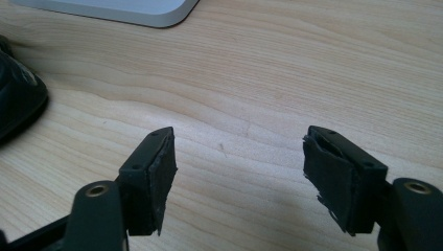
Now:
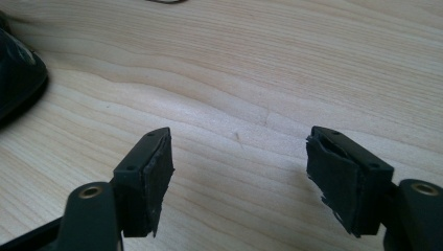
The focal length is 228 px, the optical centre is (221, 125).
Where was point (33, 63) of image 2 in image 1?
[35, 84]
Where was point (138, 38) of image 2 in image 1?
[132, 60]
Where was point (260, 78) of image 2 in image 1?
[242, 95]
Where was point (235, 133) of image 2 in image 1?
[220, 144]
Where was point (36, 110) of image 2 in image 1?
[36, 127]
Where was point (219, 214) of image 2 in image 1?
[206, 217]
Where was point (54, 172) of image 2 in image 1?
[54, 183]
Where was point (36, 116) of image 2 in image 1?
[36, 133]
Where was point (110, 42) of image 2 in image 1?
[106, 64]
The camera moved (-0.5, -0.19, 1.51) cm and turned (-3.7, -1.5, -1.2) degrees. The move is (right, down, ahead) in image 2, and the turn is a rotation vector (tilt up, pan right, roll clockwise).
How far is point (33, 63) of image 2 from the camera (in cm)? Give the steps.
In image 1: (35, 84)
Lens distortion: small
With the camera's turn undone = (35, 84) rotated by (3.7, 1.5, 1.2) degrees = (43, 66)
Parallax in x = 43 - 33 = 10 px
Pixels from centre = 43 - 221 = -178 px
Depth = (focal length * move right - pixels from centre * move ahead) / parallax = (228 * (-0.5) - (-178) * 1.51) / 10 = (-114 - (-268.78)) / 10 = 154.78 / 10 = 15.5 cm
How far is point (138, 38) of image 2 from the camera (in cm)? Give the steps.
In image 1: (132, 60)
Lens distortion: small
With the camera's turn undone = (132, 60) rotated by (3.7, 1.5, 1.2) degrees = (139, 43)
Parallax in y = 43 - 38 = 5 px, too small to triangulate
Depth ≈ 17.3 cm
